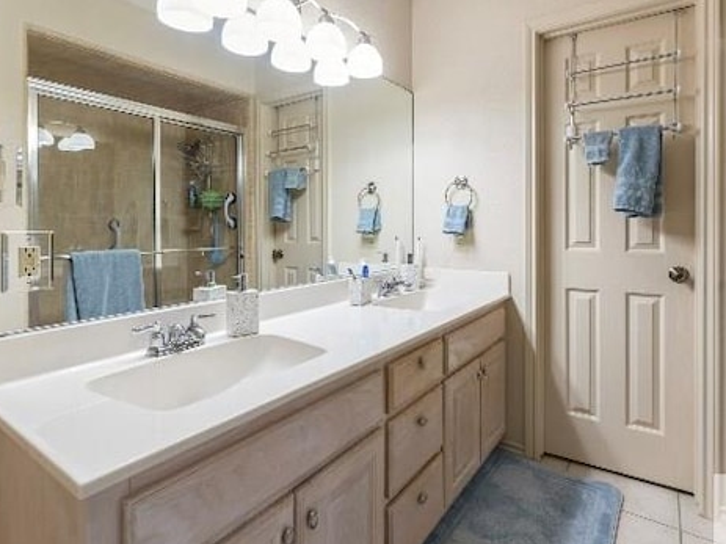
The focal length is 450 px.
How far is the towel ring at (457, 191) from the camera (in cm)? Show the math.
Edge pixels: (443, 194), (477, 194)
Physical span: about 16.8 cm
Span in pixels = 477 - 443 = 34 px
Distance = focal length * physical span / span in pixels = 450 * 16.8 / 34 = 222.4 cm
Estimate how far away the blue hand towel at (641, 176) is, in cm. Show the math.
Edge pixels: (640, 125), (636, 216)
Physical span: about 35.4 cm
Span in pixels = sqrt((640 - 636)^2 + (216 - 125)^2) = 91 px
Distance = focal length * physical span / span in pixels = 450 * 35.4 / 91 = 175.1 cm
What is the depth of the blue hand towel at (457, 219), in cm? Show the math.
Edge pixels: (457, 204), (457, 235)
Physical span: about 15.2 cm
Span in pixels = 235 - 204 = 31 px
Distance = focal length * physical span / span in pixels = 450 * 15.2 / 31 = 220.6 cm
